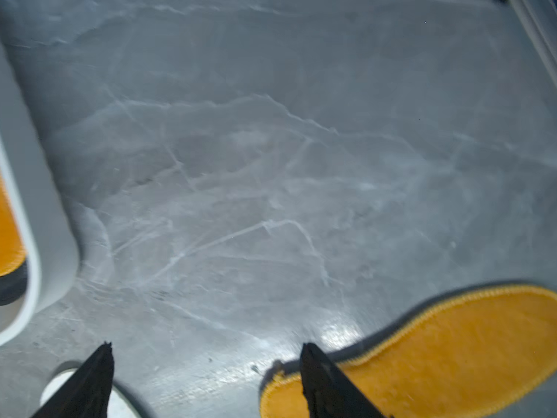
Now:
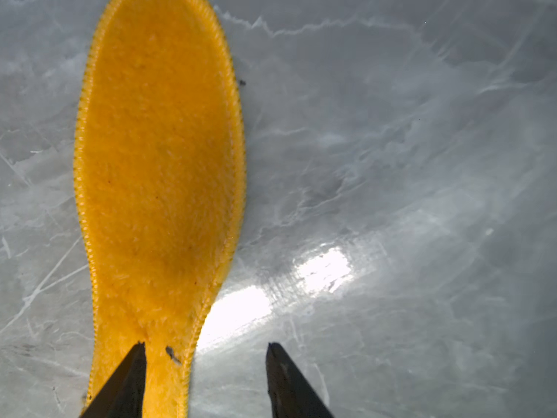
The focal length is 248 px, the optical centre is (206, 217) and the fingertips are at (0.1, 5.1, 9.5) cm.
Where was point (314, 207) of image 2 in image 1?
[356, 220]
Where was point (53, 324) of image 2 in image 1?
[185, 278]
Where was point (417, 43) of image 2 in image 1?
[409, 148]
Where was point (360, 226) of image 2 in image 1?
[384, 234]
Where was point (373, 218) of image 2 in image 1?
[391, 231]
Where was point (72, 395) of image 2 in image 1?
[183, 333]
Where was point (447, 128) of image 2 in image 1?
[426, 188]
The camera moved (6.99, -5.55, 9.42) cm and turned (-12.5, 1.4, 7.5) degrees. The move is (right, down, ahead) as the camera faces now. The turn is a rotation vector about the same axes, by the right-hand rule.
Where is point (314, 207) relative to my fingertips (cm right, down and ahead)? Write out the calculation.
In image 1: (356, 220)
Lens distortion: small
With the camera's turn undone = (356, 220) rotated by (12.5, -1.4, -7.5) degrees = (348, 146)
Disparity in y = 146 - 207 = -61 px
Pixels from centre = 146 - 217 = -71 px
Depth = (focal length * move down - pixels from centre * move ahead) / disparity = (248 * (-5.55) - (-71) * 9.42) / (-61) = (-1376.4 - (-668.82)) / (-61) = -707.58 / (-61) = 11.6 cm
Right of the camera = (x - centre x) * depth / focal length = (314 - 206) * 11.6 / 248 = 5.1 cm
Down from the camera = (y - centre y) * depth / focal length = (207 - 217) * 11.6 / 248 = -0.5 cm
Offset = (right, down, depth) - fingertips = (5.1, -0.5, 11.6) - (0.1, 5.1, 9.5) = (5.0, -5.6, 2.1) cm
Between the fingers? no
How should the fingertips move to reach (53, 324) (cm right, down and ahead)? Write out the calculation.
In image 1: (185, 278)
Lens distortion: small
With the camera's turn undone = (185, 278) rotated by (12.5, -1.4, -7.5) degrees = (184, 225)
Disparity in x = 184 - 53 = 131 px
Pixels from centre = 184 - 206 = -22 px
Depth = (focal length * move right - pixels from centre * move ahead) / disparity = (248 * 6.99 - (-22) * 9.42) / 131 = (1733.52 - (-207.24)) / 131 = 1940.76 / 131 = 14.8 cm
Right of the camera ≈ -9.1 cm
Down from the camera ≈ 6.0 cm
Offset = (right, down, depth) - fingertips = (-9.1, 6.0, 14.8) - (0.1, 5.1, 9.5) = (-9.2, 0.9, 5.3) cm
Between the fingers? no
